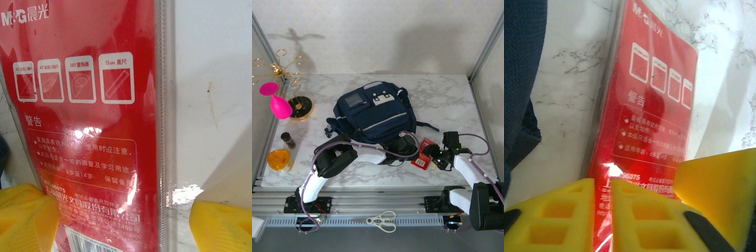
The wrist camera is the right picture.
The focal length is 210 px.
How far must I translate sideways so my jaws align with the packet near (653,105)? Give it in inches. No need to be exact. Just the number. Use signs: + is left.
-1

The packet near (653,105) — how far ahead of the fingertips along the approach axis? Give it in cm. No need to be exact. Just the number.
4

